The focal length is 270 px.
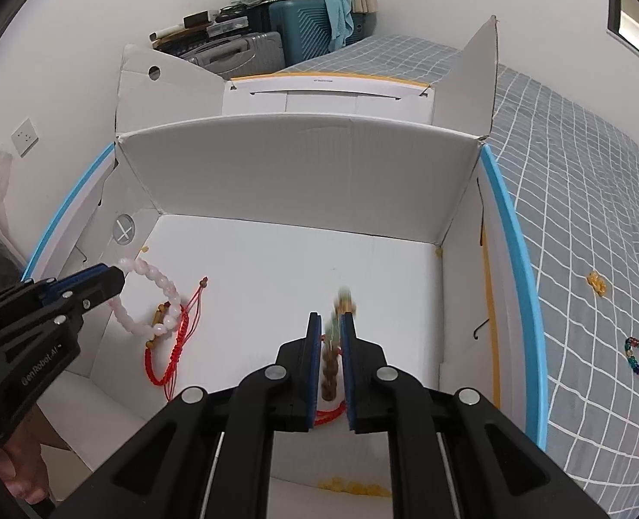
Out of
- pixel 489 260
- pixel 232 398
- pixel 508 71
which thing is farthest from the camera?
pixel 508 71

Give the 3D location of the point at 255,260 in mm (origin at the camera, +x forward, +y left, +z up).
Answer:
(244, 60, -1)

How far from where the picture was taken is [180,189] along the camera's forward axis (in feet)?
0.809

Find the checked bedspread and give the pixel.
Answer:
[584, 217]

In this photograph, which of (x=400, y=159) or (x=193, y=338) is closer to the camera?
(x=400, y=159)

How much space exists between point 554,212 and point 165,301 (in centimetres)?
50.7

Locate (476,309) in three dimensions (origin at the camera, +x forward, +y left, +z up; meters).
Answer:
(0.135, -0.092, -0.030)

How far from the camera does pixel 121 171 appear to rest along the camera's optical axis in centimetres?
21.3

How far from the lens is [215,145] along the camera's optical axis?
0.636 feet

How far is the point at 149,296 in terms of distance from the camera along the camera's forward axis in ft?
0.750

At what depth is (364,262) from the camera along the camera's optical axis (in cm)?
23.5

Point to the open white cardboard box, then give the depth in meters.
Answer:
(299,183), 0.214 meters

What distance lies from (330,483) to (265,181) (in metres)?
0.246

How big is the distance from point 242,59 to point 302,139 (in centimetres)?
70.4

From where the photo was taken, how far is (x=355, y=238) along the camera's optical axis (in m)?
0.249

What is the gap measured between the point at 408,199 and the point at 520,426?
17.9cm

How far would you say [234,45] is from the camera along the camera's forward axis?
1.868ft

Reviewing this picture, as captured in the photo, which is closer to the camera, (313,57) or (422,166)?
(422,166)

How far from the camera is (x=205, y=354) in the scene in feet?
0.642

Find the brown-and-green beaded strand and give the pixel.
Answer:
(332,364)
